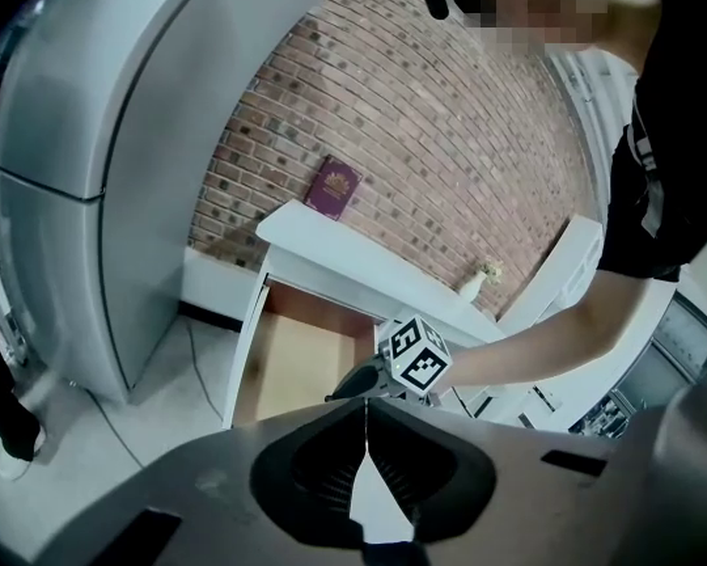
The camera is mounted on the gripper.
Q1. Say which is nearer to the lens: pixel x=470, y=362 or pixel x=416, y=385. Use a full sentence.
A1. Of pixel x=470, y=362 and pixel x=416, y=385, the camera is closer to pixel x=416, y=385.

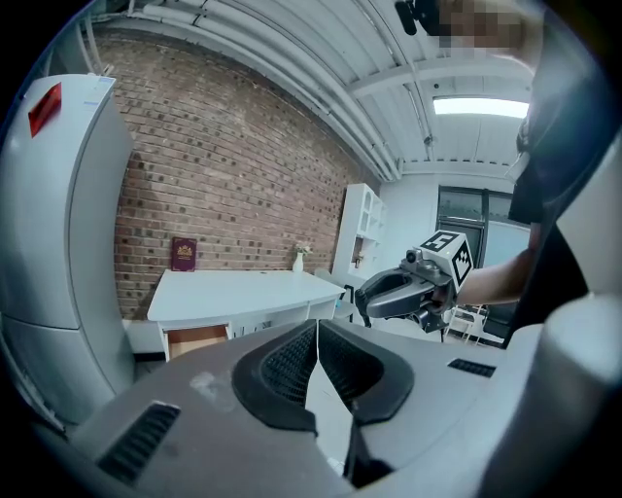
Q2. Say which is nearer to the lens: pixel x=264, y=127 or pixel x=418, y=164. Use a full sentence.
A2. Of pixel x=264, y=127 and pixel x=418, y=164, the camera is closer to pixel x=264, y=127.

